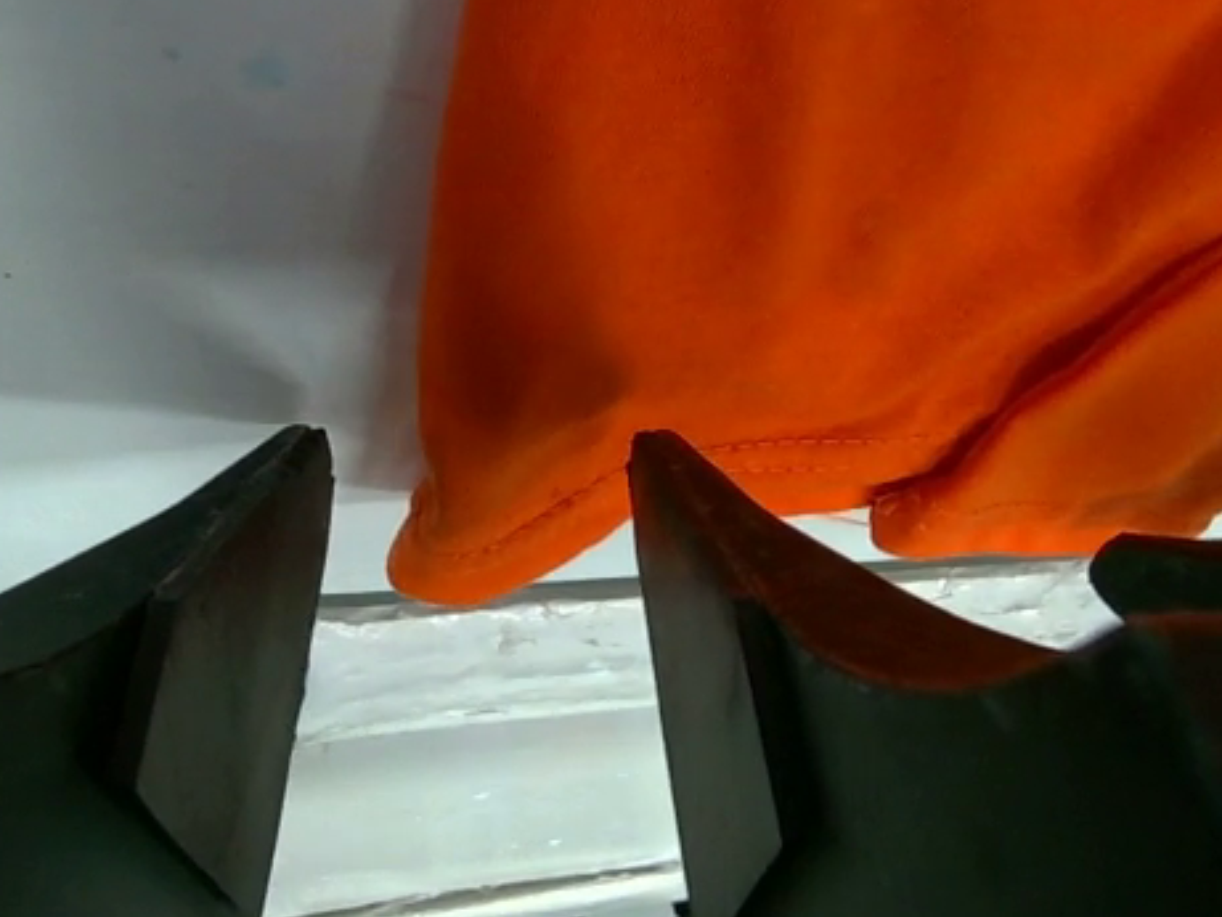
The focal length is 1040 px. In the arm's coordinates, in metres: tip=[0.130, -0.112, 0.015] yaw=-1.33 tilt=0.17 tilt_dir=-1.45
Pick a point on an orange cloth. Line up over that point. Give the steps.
Orange cloth: at (902, 139)
Where the gripper would land: (478, 445)
Offset right in the image ≈ 0.050 m
Offset up in the image ≈ 0.049 m
Image right, in the arm's axes = (cos(yaw), sin(yaw)) = (cos(-1.33), sin(-1.33)) = (0.238, -0.971)
Image up, in the arm's axes = (-sin(yaw), cos(yaw)) = (0.971, 0.238)
Move = offset right · image right + offset up · image up = 0.050 · (0.238, -0.971) + 0.049 · (0.971, 0.238) = (0.059, -0.037) m
New position = tip + move = (0.130, -0.112) + (0.059, -0.037) = (0.189, -0.149) m
Length of the move = √(0.059² + (-0.037)²) = 0.070 m
Lined up before the move (within 0.02 m)? 0.070 ≥ 0.02, so no
